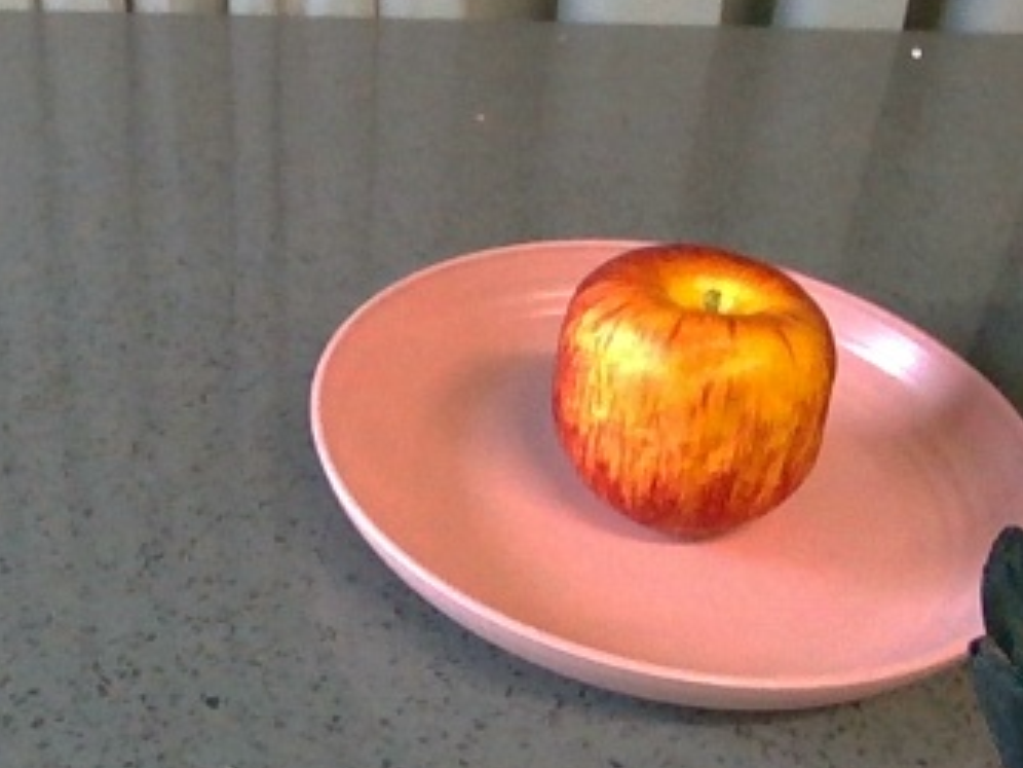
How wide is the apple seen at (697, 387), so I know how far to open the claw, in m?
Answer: 0.065 metres
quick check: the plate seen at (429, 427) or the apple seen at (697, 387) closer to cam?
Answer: The apple is nearer the lens.
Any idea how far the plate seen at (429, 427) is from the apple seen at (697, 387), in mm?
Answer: My estimate is 93 millimetres.
